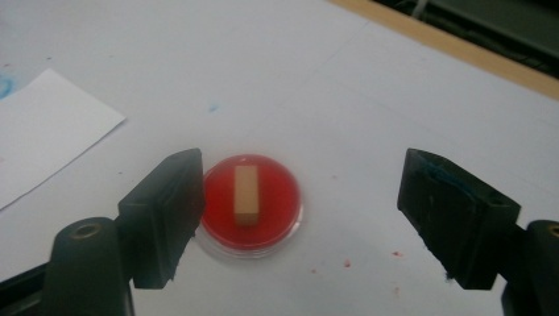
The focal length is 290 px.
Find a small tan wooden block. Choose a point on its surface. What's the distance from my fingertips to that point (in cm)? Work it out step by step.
Where the fingertips would meet: at (301, 179), depth: about 11.2 cm
Small tan wooden block: at (245, 195), depth: about 18.1 cm
Forward = object depth - fingertip depth = 18.1 - 11.2 = 6.9 cm
Right of the fingertips: about -2.9 cm
Down from the fingertips: about 1.5 cm
Total distance = sqrt(forward^2 + right^2 + down^2) = sqrt(6.9^2 + (-2.9)^2 + 1.5^2) = 7.6 cm
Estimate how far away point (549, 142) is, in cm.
29.7
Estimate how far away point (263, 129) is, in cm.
26.3
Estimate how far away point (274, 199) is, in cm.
20.7
